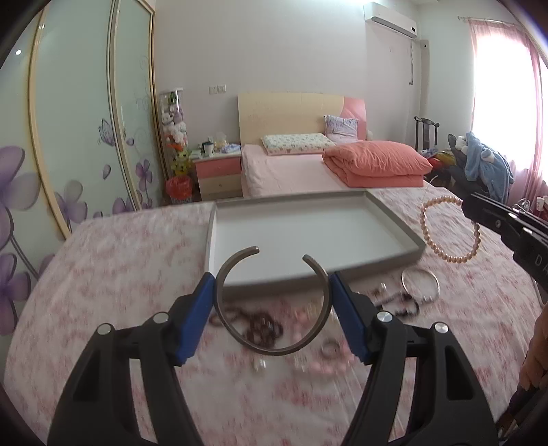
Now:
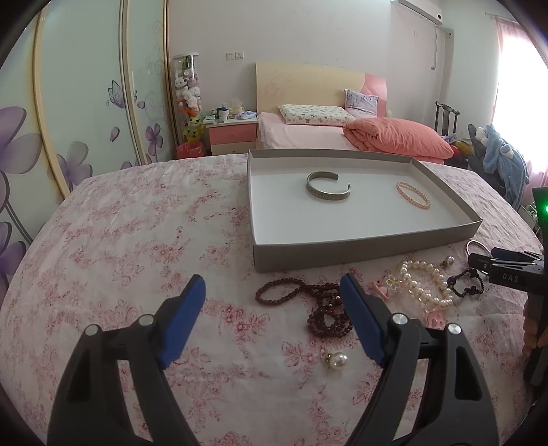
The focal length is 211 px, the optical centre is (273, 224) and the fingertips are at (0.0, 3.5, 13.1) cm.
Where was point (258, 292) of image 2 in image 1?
[211, 317]
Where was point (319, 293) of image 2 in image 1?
[253, 318]
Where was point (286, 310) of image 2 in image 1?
[228, 330]
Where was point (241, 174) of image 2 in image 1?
[209, 223]
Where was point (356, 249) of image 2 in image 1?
[289, 284]
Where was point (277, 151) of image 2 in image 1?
[240, 201]
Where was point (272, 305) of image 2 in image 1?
[219, 326]
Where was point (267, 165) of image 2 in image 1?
[232, 214]
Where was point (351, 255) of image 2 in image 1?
[285, 289]
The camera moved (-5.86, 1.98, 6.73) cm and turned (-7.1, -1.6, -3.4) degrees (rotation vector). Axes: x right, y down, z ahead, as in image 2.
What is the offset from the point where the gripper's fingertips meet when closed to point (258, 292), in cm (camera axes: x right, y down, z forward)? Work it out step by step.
Match in image 1: (211, 317)
Lens distortion: too large to triangulate
Depth ≈ 16.4 cm
Right of the camera ≈ -1.2 cm
Down from the camera ≈ 5.5 cm
Offset = (right, down, depth) - fingertips = (-1.2, 5.5, 16.4) - (0.0, 3.5, 13.1) = (-1.2, 2.0, 3.3) cm
Is that point where the fingertips would close? no
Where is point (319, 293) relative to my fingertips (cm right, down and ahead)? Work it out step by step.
Match in image 1: (253, 318)
Lens distortion: too large to triangulate
Depth ≈ 16.2 cm
Right of the camera ≈ 3.7 cm
Down from the camera ≈ 5.6 cm
Offset = (right, down, depth) - fingertips = (3.7, 5.6, 16.2) - (0.0, 3.5, 13.1) = (3.7, 2.1, 3.1) cm
Is that point where the fingertips would close? no
